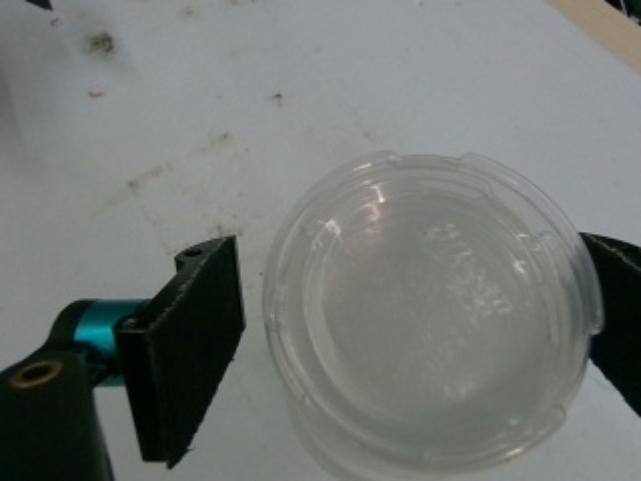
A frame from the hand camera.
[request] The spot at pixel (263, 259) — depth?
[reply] ~26.8 cm
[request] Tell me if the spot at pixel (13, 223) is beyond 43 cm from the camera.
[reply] No
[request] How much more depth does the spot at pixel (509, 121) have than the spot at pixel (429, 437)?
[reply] ~21.6 cm
